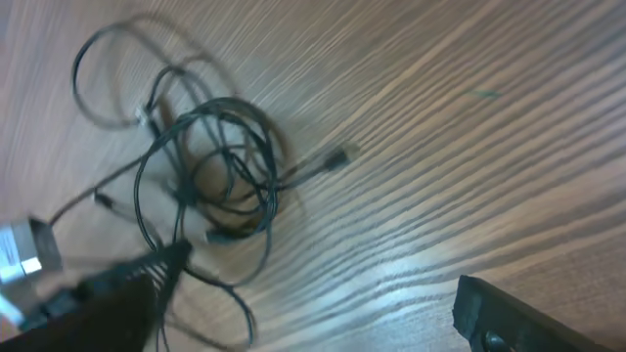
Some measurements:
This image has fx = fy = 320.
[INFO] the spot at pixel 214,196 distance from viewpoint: 28 centimeters
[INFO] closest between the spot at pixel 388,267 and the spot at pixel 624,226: the spot at pixel 624,226
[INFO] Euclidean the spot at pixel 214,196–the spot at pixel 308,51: 15 centimeters
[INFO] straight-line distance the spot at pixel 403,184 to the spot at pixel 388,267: 7 centimeters
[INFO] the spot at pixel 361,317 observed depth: 27 centimeters
